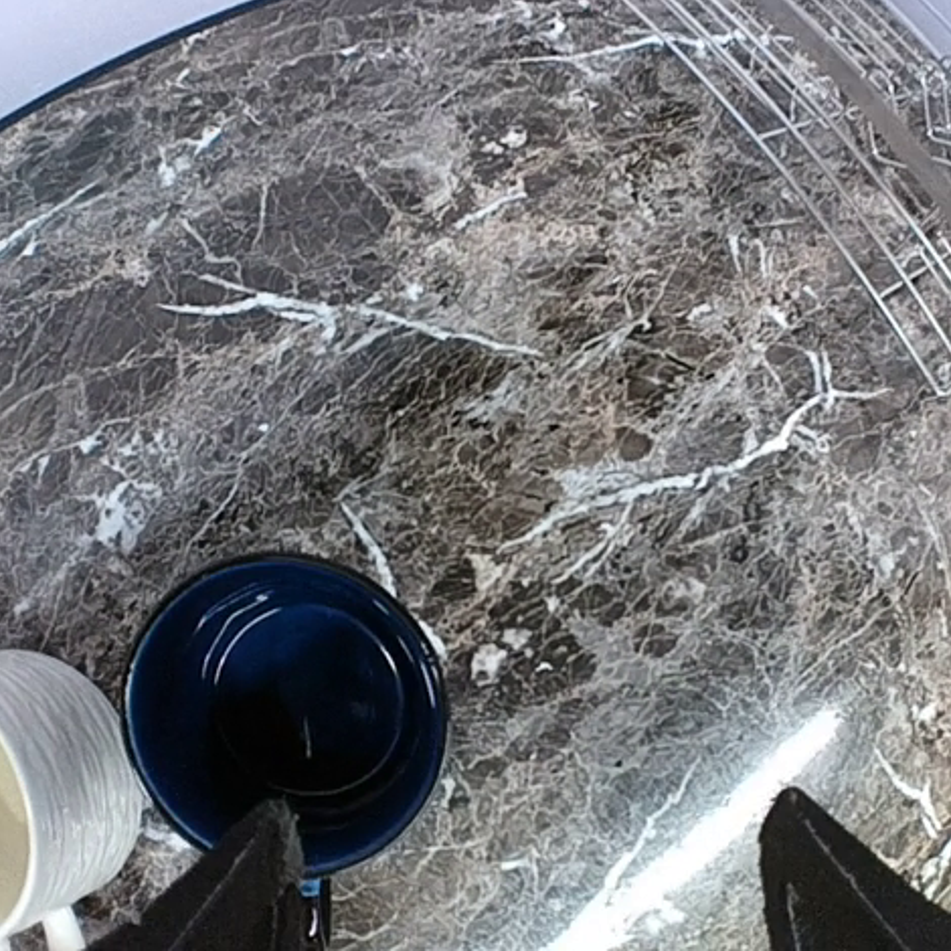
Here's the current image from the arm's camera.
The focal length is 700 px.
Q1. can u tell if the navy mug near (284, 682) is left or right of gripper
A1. Left.

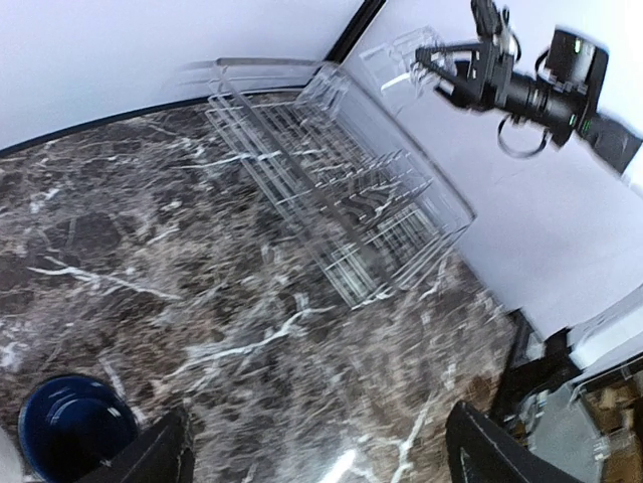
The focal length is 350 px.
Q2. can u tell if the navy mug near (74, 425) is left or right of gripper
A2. Left.

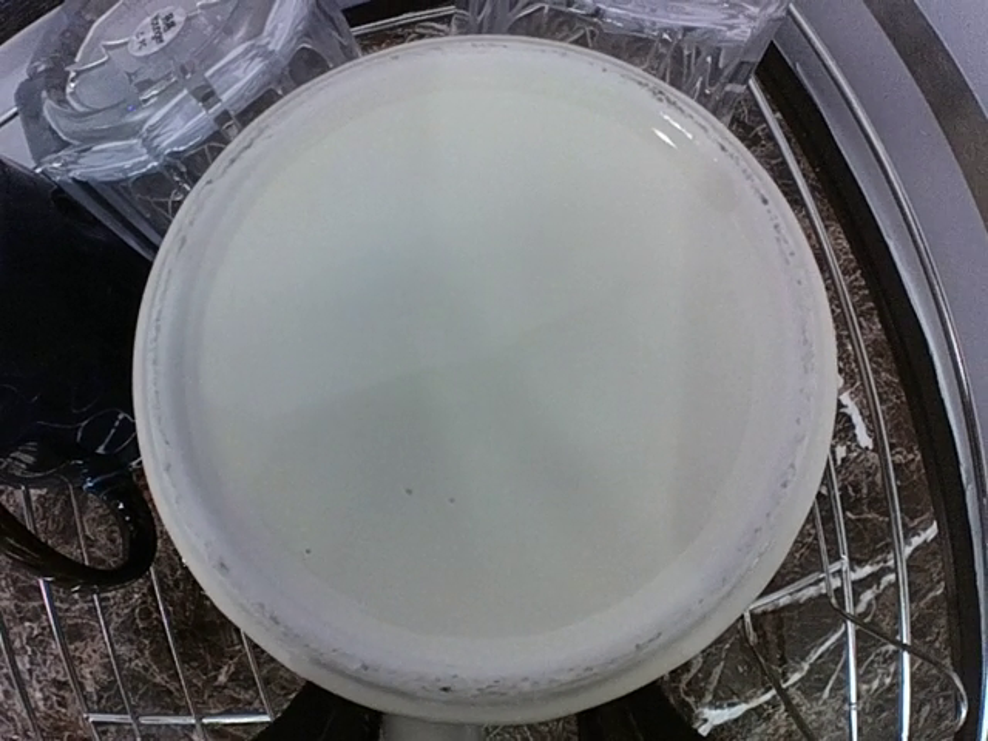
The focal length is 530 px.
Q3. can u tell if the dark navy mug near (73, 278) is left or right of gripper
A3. Left.

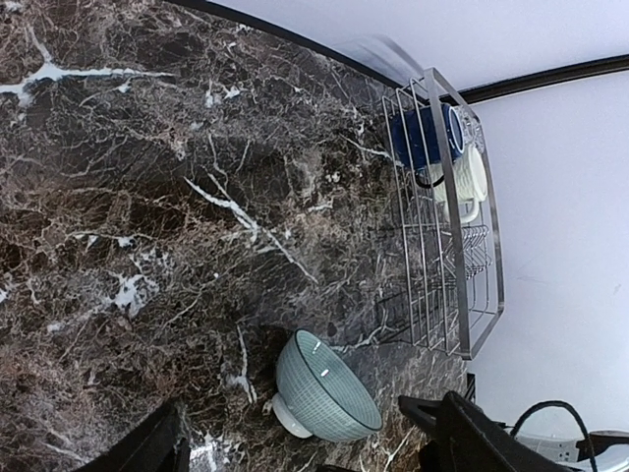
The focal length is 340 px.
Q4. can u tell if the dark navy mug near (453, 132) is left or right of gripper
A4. Right.

